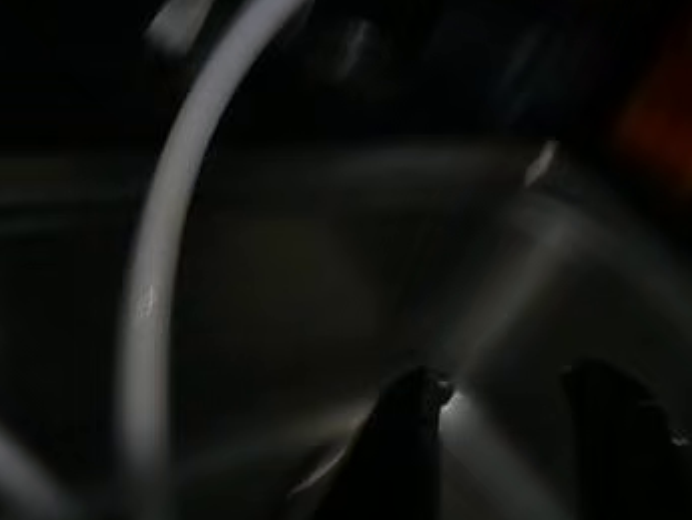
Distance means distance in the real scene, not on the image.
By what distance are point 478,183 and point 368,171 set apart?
10.7 cm

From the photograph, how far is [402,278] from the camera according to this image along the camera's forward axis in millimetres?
499

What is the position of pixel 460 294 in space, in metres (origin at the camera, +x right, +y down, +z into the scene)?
(0.076, 0.023, 0.540)

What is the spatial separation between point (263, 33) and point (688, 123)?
0.404 m

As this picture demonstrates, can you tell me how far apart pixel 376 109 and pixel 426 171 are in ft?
0.166

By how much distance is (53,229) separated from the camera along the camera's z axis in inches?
11.41

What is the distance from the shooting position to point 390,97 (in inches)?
19.46

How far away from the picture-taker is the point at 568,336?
1.781ft

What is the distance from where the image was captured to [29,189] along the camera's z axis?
0.270m

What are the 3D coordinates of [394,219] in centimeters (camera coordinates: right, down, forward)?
(2.7, -2.2, 45.4)

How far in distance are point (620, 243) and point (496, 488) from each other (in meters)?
0.192

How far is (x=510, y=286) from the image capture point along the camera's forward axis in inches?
21.37

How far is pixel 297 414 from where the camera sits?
524 millimetres

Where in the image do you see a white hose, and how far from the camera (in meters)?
[155, 268], 0.287 meters

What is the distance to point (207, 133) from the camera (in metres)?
0.281
